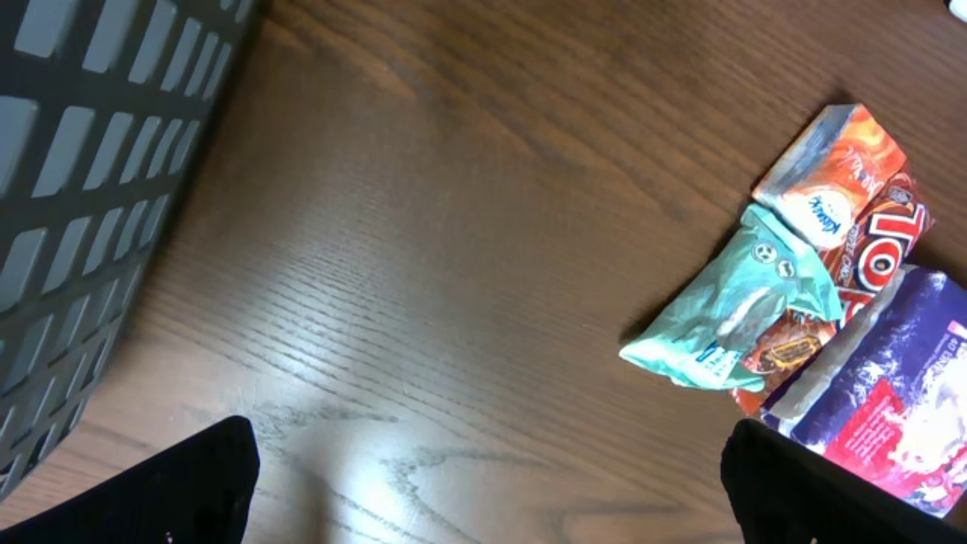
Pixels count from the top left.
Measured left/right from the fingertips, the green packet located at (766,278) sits 0.16 m to the right.
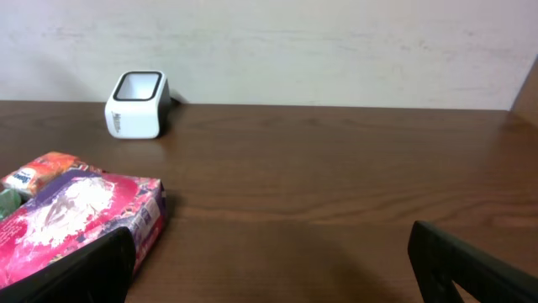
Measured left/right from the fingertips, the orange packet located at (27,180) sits 0.29 m to the left.
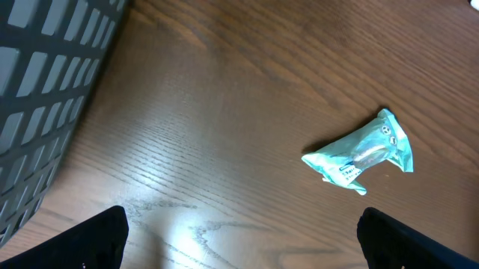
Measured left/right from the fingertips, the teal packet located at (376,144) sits 0.16 m to the right.
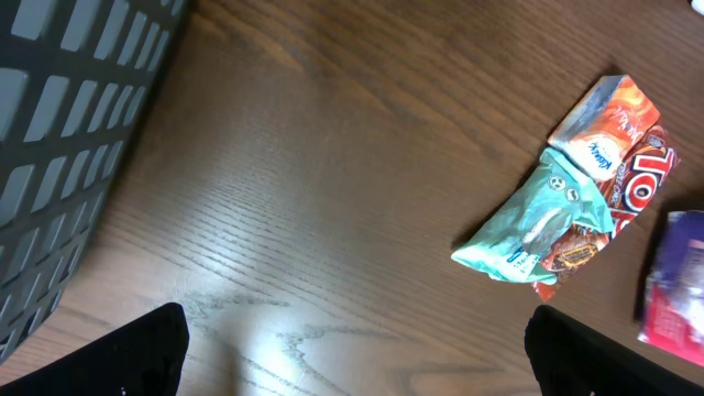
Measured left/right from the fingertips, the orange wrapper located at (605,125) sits 0.20 m to the right.
